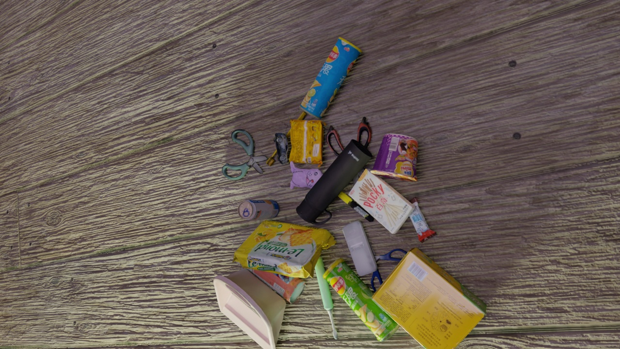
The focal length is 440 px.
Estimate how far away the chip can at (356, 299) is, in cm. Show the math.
Edge pixels: (330, 265), (392, 335)
Actual size across the line of sight ~ 23.4 cm
Size in pixels = sqrt((392 - 330)**2 + (335 - 265)**2) = 94 px
Distance from the camera = focal length * actual size / size in pixels = 440 * 23.4 / 94 = 109.5 cm
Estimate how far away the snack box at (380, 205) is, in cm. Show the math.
Edge pixels: (356, 181), (404, 222)
Actual size across the line of sight ~ 15.6 cm
Size in pixels = sqrt((404 - 356)**2 + (222 - 181)**2) = 63 px
Distance from the camera = focal length * actual size / size in pixels = 440 * 15.6 / 63 = 109.0 cm
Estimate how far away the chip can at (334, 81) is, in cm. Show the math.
Edge pixels: (350, 42), (307, 113)
Actual size across the line of sight ~ 22.2 cm
Size in pixels = sqrt((350 - 307)**2 + (113 - 42)**2) = 83 px
Distance from the camera = focal length * actual size / size in pixels = 440 * 22.2 / 83 = 117.7 cm
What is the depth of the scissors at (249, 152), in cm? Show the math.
Edge pixels: (239, 129), (239, 179)
Actual size across the line of sight ~ 15.3 cm
Size in pixels = 179 - 129 = 50 px
Distance from the camera = focal length * actual size / size in pixels = 440 * 15.3 / 50 = 134.6 cm
